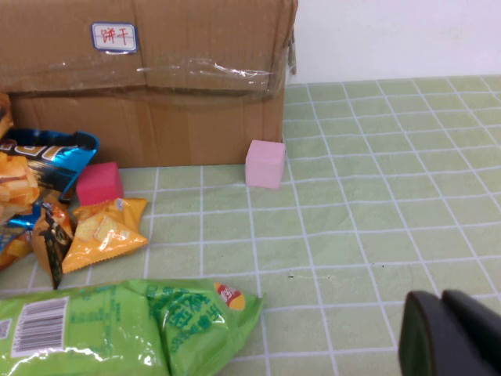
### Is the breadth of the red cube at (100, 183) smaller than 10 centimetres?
yes

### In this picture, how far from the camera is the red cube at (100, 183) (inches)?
around 18 inches

